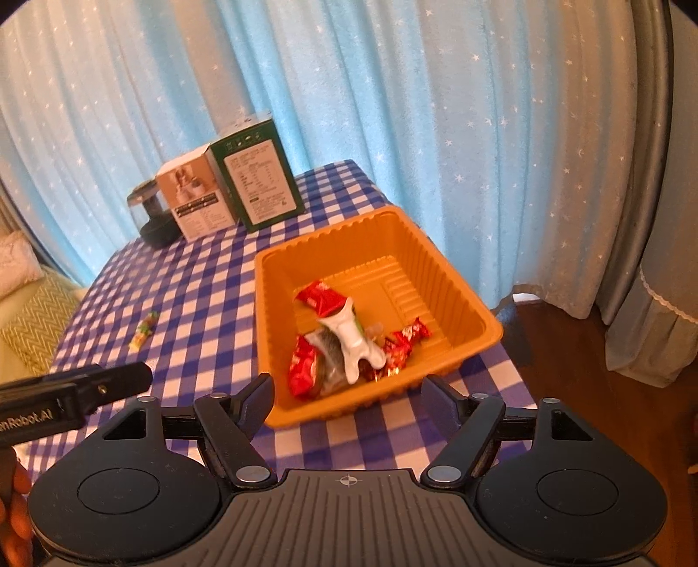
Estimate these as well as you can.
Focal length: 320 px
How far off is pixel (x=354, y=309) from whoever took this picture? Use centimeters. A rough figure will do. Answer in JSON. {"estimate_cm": 38}
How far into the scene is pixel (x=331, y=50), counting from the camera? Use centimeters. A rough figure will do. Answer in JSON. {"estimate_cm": 62}
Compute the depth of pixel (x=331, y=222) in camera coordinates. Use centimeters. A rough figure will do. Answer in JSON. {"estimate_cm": 58}
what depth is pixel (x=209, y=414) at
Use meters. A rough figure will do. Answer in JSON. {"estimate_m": 0.08}
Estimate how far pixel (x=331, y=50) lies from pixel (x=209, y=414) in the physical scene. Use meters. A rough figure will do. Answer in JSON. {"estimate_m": 0.84}
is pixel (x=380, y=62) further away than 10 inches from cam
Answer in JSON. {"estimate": true}
